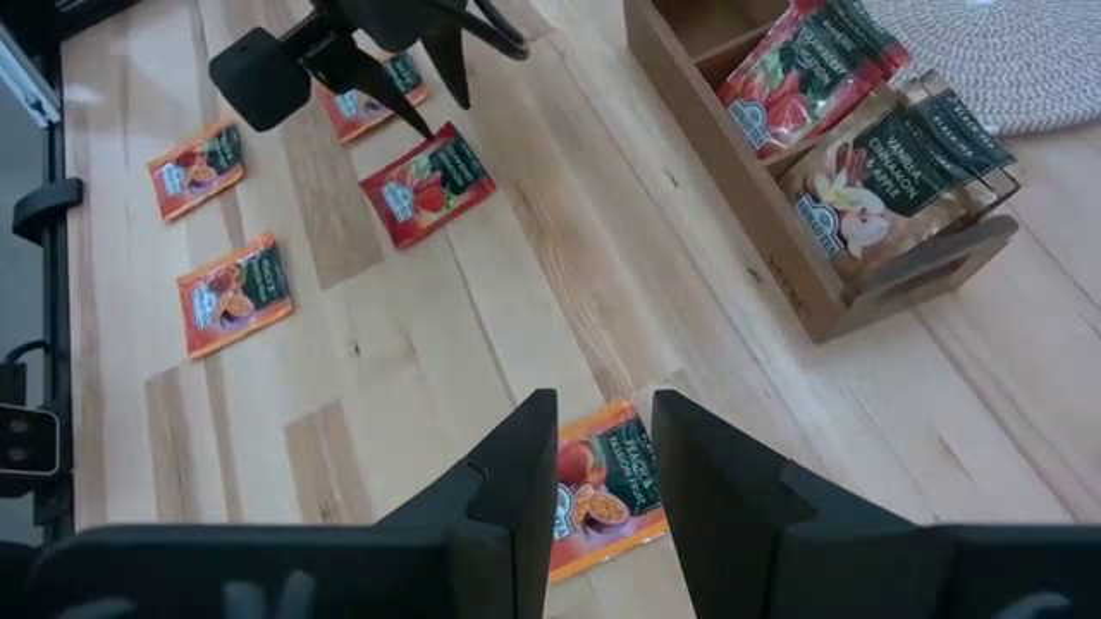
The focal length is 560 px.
To grasp the red tea sachet at x=434, y=183, the gripper must open about 7.4 cm.
The red tea sachet at x=434, y=183 lies at roughly 36.5 cm from the camera.
The distance from the camera to the red foil strawberry sachet at x=828, y=54 is 26.9 cm.
The depth of the wooden tray is 30.7 cm.
The distance from the camera to the packet at x=609, y=514 comes out to 26.7 cm.
